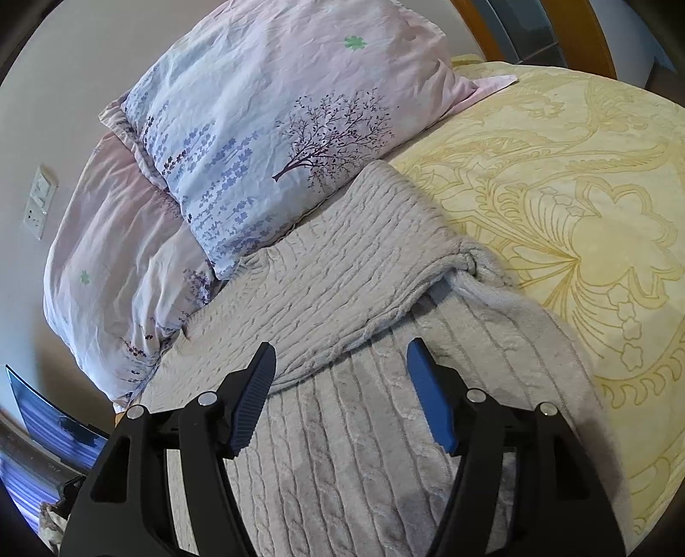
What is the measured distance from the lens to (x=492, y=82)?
23.0 centimetres

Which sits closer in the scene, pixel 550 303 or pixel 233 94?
pixel 550 303

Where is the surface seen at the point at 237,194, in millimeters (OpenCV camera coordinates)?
(-116, -94, 266)

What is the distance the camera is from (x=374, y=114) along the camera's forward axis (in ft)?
0.748

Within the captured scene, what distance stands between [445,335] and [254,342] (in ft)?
0.514

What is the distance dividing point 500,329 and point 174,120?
0.390 metres

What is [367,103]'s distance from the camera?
22.1 centimetres

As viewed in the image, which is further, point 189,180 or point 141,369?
point 141,369

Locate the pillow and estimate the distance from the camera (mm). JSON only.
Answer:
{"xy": [266, 112], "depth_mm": 225}

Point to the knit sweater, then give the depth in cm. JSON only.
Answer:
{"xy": [343, 266], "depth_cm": 18.9}

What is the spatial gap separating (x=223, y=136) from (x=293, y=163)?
0.290ft

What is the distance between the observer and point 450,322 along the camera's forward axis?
0.115 m

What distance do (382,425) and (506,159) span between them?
197 mm

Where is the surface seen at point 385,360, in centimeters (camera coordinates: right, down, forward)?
(2.1, 4.1, 12.6)

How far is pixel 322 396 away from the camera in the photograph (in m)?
0.137

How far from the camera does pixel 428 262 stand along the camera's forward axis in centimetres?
12.4

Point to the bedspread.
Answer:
(600, 180)

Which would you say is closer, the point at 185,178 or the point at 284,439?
the point at 284,439

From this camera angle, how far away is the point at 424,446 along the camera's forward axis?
0.289 feet

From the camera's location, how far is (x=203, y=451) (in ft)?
0.168
